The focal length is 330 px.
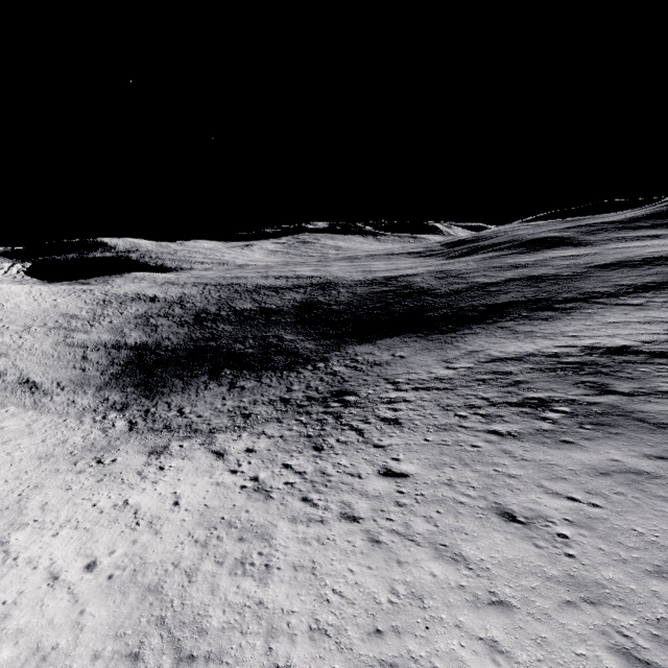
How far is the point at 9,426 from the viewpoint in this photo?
3272 cm

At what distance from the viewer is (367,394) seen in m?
26.4

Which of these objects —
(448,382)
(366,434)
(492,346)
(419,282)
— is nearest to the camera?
(366,434)

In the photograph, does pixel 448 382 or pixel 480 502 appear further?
pixel 448 382

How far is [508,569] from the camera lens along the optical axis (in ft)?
27.2

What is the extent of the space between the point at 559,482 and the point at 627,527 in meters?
2.39

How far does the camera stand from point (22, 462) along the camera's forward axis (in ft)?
81.6

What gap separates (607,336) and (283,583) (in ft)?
92.5

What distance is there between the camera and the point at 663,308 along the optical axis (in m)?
28.3

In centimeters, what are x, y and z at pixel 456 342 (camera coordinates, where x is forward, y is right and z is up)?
(3384, 1243, -90)

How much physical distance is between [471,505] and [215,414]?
81.1 feet

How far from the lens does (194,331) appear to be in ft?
198

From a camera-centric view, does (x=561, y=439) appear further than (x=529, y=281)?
No

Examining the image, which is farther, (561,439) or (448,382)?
(448,382)

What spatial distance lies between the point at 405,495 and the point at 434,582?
407cm

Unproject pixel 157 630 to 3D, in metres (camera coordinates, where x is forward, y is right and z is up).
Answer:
(8.12, -4.30, -7.22)

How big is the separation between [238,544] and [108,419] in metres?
31.3

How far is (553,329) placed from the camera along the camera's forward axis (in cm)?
3014

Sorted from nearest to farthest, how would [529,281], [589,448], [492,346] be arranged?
[589,448], [492,346], [529,281]

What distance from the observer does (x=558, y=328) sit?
3005 centimetres

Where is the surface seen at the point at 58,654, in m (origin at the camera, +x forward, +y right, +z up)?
(7.77, -6.40, -7.47)

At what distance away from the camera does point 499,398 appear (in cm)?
1956

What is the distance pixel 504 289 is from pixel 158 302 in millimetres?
72633
